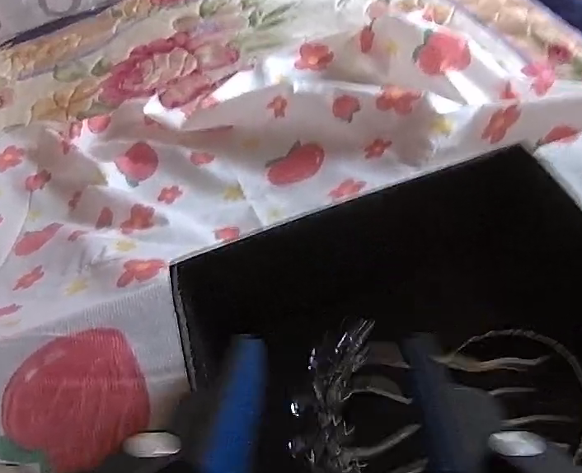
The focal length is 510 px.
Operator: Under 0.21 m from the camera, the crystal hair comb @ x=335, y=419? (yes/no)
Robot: yes
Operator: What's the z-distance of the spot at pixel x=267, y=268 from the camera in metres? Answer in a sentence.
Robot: Relative to the camera, the spot at pixel x=267, y=268 sits at a depth of 0.161 m.
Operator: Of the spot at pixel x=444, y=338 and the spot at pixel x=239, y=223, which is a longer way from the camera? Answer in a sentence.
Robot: Between the spot at pixel x=444, y=338 and the spot at pixel x=239, y=223, the more distant from the lens is the spot at pixel x=239, y=223.
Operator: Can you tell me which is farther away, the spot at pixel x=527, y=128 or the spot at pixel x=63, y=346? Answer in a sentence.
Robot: Checking the spot at pixel x=527, y=128 against the spot at pixel x=63, y=346, the farther from the camera turns out to be the spot at pixel x=527, y=128.
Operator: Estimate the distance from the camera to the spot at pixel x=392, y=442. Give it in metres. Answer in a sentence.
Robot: The z-distance from the camera to the spot at pixel x=392, y=442 is 0.151 m.
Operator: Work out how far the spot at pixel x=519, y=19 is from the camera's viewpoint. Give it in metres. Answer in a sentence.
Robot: The distance from the camera to the spot at pixel x=519, y=19 is 0.807 m.
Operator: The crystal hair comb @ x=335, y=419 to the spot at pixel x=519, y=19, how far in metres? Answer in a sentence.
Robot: The distance from the crystal hair comb @ x=335, y=419 to the spot at pixel x=519, y=19 is 0.894 m.
